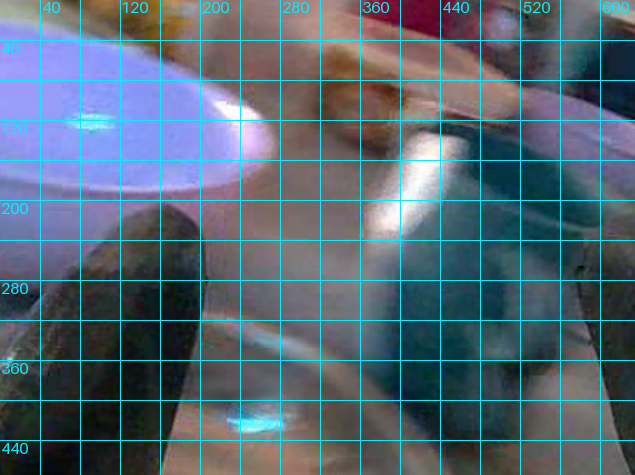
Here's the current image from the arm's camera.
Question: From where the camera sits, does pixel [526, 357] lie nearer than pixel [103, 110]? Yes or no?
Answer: yes

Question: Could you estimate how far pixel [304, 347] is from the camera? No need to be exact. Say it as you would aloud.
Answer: twenty-three centimetres

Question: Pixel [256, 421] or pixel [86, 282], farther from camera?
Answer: pixel [256, 421]

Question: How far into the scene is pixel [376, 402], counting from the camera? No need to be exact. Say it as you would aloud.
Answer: twenty-two centimetres

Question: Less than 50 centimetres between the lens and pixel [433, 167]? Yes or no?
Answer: yes

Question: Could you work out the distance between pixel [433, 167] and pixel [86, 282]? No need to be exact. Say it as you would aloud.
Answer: seventeen centimetres

